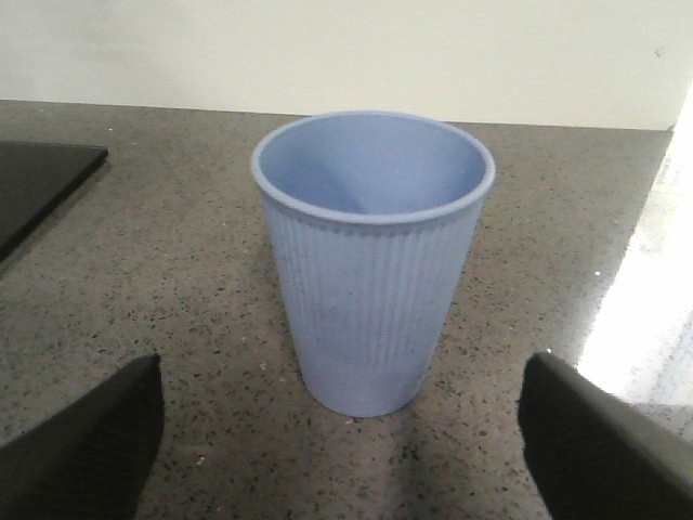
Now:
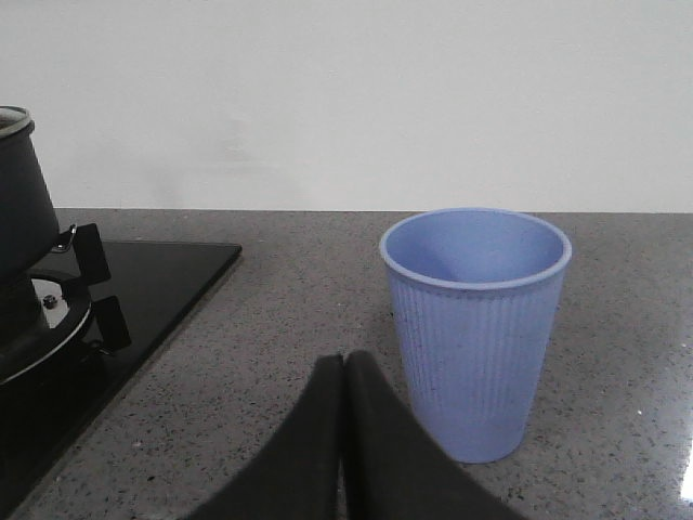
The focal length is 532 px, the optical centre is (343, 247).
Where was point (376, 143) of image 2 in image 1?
[276, 29]
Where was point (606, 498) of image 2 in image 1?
[510, 454]
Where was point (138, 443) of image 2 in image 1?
out of view
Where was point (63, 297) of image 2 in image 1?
out of view
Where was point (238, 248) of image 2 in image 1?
[103, 152]
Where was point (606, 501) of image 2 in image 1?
[510, 457]
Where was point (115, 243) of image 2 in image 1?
out of view
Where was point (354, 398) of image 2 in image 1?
on the gripper
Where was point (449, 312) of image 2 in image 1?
[337, 251]
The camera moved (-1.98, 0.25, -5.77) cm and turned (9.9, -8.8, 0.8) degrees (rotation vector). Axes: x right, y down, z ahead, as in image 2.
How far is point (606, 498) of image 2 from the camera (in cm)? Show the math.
Match in image 1: (510, 454)
Lens distortion: small
With the camera's turn undone = (510, 454) rotated by (-9.9, 8.8, -0.8) degrees = (630, 585)
Shift in y = 585 − 498 = 87 px
Pixels from centre = 585 − 247 = 338 px
Depth = (focal length × move down − pixels from centre × move ahead) ÷ shift = (532 × 0.25 − 338 × (-5.77)) ÷ 87 = (133 − (-1950.26)) ÷ 87 = 2083.26 ÷ 87 = 23.9 cm
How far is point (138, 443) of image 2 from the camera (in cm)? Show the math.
Match in image 1: out of view, so can't triangulate
Depth by eye ≈ 28.9 cm
